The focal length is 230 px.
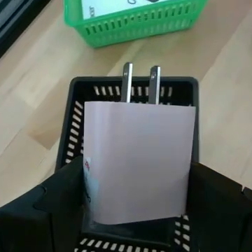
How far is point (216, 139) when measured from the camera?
226mm

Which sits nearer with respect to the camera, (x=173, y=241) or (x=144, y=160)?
(x=144, y=160)

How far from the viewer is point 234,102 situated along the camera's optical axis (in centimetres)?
23.8

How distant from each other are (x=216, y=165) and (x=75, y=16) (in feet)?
0.68

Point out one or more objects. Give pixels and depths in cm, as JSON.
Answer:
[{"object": "pale pink plug-in charger", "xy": [137, 164], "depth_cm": 8.3}]

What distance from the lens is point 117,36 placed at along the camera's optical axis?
261 millimetres

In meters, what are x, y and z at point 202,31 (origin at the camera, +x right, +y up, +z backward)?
(0.088, 0.110, -0.271)

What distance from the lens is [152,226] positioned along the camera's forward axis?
203 millimetres

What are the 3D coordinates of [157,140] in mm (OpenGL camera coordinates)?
(11, -5, -85)

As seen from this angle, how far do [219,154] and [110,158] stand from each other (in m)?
0.17

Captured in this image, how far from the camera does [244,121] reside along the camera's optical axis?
23.0 cm

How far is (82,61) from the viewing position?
26.8 centimetres

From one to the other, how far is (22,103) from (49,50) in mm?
76

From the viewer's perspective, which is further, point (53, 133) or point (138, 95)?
point (53, 133)

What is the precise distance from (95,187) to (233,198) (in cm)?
4.4

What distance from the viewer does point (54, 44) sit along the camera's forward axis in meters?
0.28

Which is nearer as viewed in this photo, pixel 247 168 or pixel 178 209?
pixel 178 209

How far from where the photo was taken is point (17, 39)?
0.29 metres
